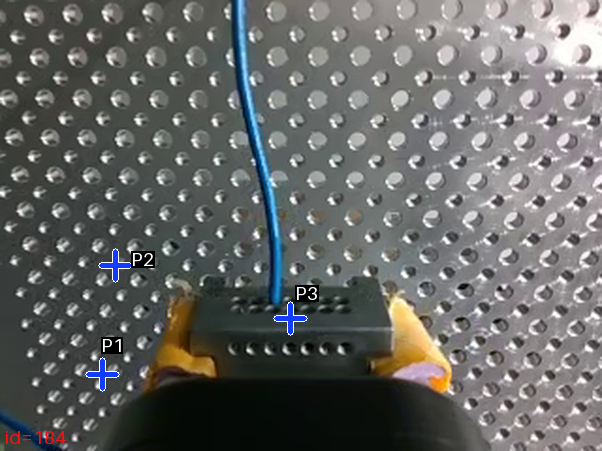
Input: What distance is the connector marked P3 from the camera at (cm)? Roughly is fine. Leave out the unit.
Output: 12
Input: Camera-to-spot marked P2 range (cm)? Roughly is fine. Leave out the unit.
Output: 32
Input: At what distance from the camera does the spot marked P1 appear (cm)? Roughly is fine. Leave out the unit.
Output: 34
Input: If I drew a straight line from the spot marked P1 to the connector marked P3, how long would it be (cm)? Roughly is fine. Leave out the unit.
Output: 26
